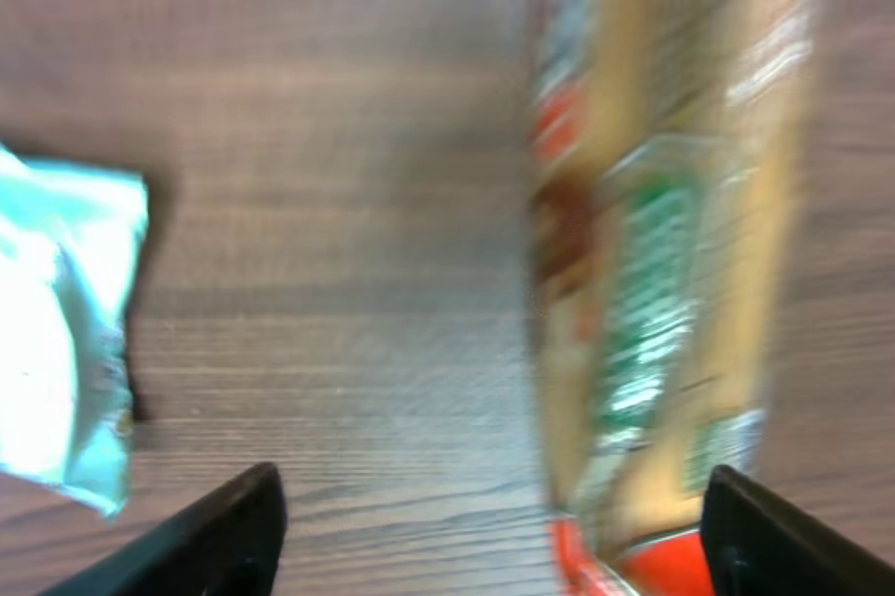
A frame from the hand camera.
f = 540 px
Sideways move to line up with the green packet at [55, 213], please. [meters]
0.125m to the left, more or less.
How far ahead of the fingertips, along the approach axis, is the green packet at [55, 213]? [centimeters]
Roughly 7.6cm.
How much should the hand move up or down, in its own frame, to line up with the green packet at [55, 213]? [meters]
Shift 0.029m up.
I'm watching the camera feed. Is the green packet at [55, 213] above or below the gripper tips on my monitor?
The green packet at [55, 213] appears above the gripper tips in the photo.
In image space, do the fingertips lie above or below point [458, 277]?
The fingertips appear below point [458, 277] in the shot.
